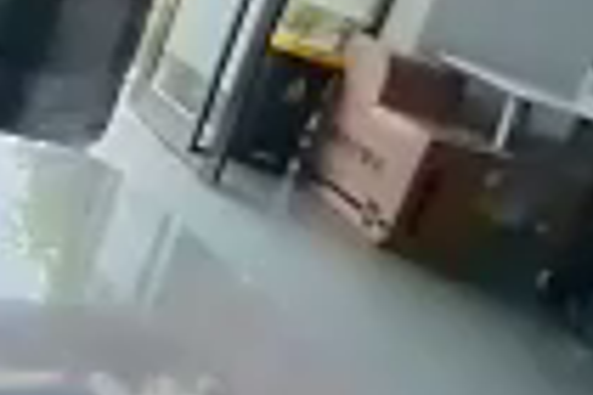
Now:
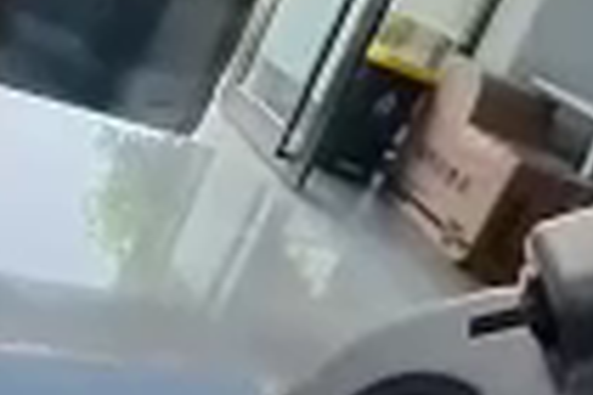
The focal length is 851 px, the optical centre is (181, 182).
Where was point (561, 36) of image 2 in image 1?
[464, 10]
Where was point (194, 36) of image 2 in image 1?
[95, 37]
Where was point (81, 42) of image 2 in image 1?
out of view
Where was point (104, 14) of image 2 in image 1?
out of view
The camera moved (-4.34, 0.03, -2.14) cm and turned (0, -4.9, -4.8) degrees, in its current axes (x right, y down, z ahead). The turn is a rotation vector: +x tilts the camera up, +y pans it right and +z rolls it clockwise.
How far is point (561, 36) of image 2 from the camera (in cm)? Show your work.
Match in image 1: (464, 10)
Lens distortion: too large to triangulate
Depth by eye ≈ 360.0 cm
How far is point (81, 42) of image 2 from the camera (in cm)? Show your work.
Match in image 1: out of view, so can't triangulate
Depth by eye ≈ 219.6 cm
